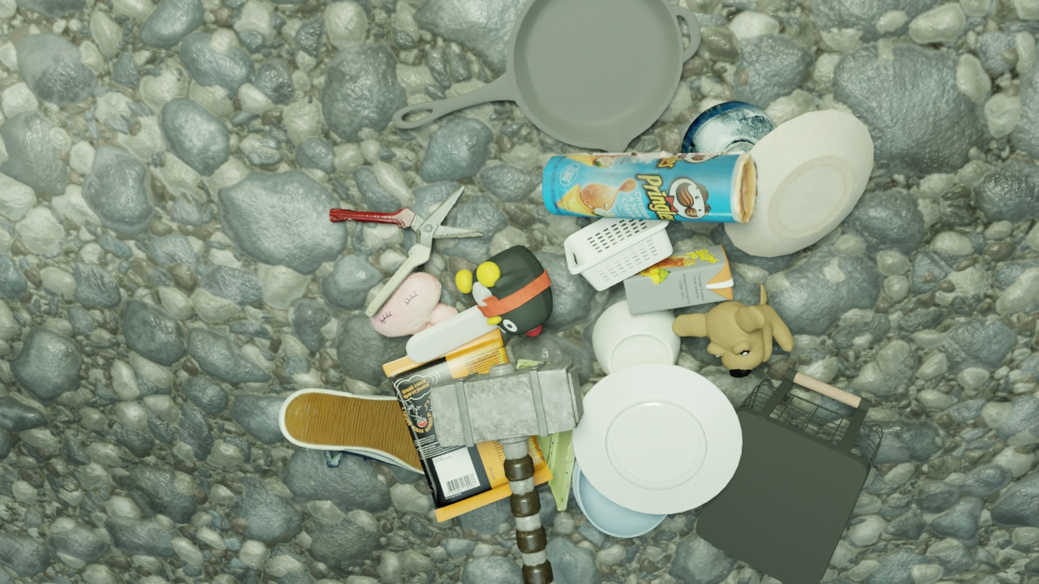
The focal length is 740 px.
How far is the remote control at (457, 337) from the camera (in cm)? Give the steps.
Edges: (408, 356), (485, 316)
True span across the view ≈ 11.3 cm
Span in pixels = sqrt((485 - 408)^2 + (356 - 316)^2) = 87 px
Depth = focal length * true span / span in pixels = 740 * 11.3 / 87 = 96.1 cm
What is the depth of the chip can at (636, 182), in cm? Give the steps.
Edges: (542, 186), (755, 186)
True span across the view ≈ 23.6 cm
Span in pixels = 755 - 542 = 213 px
Depth = focal length * true span / span in pixels = 740 * 23.6 / 213 = 82.0 cm
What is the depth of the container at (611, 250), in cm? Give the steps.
Edges: (570, 272), (668, 221)
True span across the view ≈ 13.3 cm
Span in pixels = sqrt((668 - 570)^2 + (272 - 221)^2) = 110 px
Depth = focal length * true span / span in pixels = 740 * 13.3 / 110 = 89.5 cm
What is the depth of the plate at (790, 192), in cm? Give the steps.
Edges: (734, 245), (867, 127)
True span across the view ≈ 20.0 cm
Span in pixels = sqrt((867 - 734)^2 + (245 - 127)^2) = 178 px
Depth = focal length * true span / span in pixels = 740 * 20.0 / 178 = 83.1 cm
